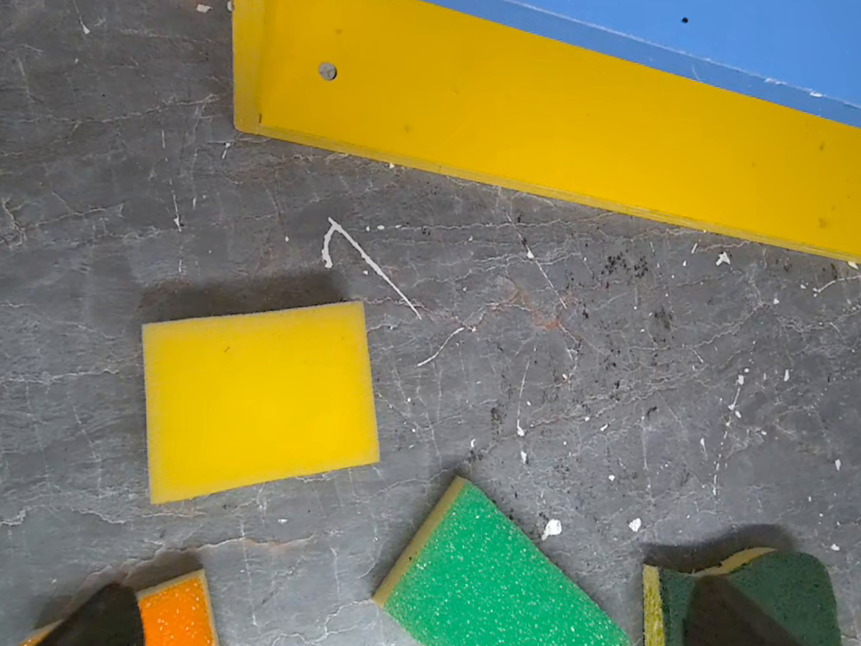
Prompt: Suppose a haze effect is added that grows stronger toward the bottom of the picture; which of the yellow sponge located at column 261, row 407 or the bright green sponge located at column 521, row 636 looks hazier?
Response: The bright green sponge.

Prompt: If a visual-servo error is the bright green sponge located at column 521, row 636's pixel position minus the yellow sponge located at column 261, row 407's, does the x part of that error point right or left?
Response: Right.

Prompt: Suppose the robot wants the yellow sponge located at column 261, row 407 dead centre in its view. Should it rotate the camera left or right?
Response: Left.

